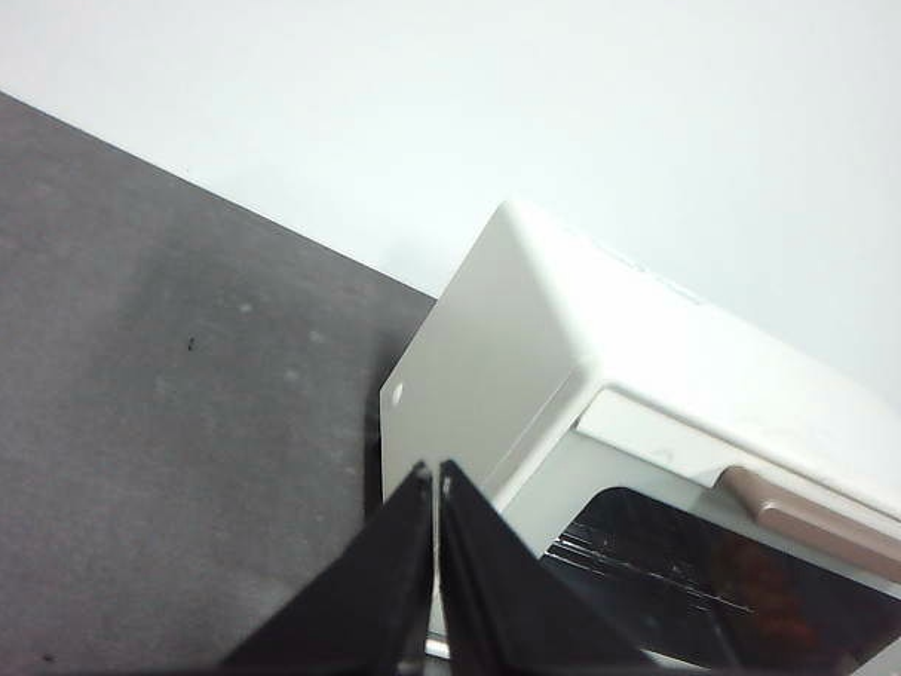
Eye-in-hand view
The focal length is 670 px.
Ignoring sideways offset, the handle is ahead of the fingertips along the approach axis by 0.124 metres.
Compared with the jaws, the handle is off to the right.
